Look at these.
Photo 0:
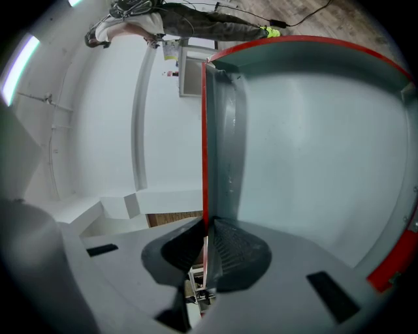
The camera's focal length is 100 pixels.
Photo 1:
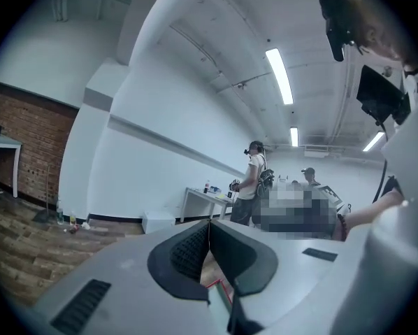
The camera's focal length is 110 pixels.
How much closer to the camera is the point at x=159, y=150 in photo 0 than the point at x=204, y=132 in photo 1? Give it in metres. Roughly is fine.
0.6
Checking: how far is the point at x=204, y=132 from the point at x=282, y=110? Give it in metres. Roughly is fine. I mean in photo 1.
2.4
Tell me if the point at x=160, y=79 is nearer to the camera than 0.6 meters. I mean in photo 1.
no
